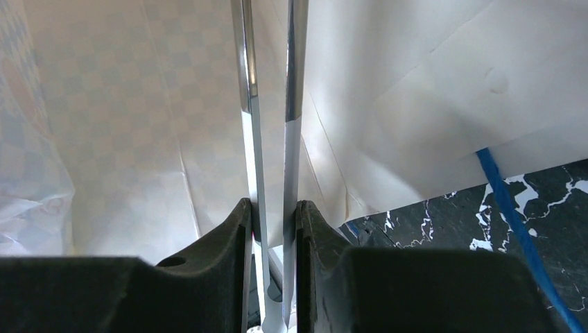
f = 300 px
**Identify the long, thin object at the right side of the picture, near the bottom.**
It is a blue cord or strap that looks like a bag handle.

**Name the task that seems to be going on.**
Handling a pale bag or sheet with a gripper

**What's the z-distance of the black marbled table located at [451, 225] from the camera? Report lengths in meters. Round it. Answer in JSON.**
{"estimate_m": 0.20}

**How far is the black marbled table located at [451, 225] away from the spot at pixel [456, 20]? Report lengths in meters. Round it. Answer in JSON.**
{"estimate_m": 0.13}

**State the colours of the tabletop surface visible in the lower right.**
Black with white marbling

